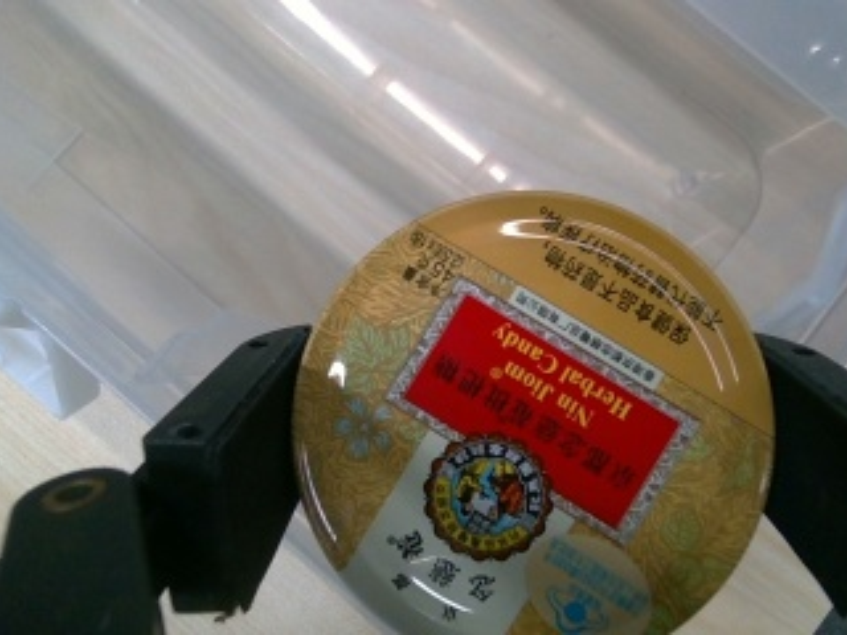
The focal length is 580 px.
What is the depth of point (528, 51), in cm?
22.3
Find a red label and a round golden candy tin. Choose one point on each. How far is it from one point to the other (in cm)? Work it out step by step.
Red label: pixel (498, 384), depth ~ 7.9 cm
Round golden candy tin: pixel (535, 429), depth ~ 7.8 cm
Difference in the image plane ~ 0.8 cm
Depth difference = 7.9 - 7.8 = 0.1 cm
Total distance = sqrt(difference in the image plane**2 + depth difference**2) = sqrt(0.8**2 + 0.1**2) = 0.8 cm
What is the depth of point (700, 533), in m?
0.077
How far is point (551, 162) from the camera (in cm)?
21.9
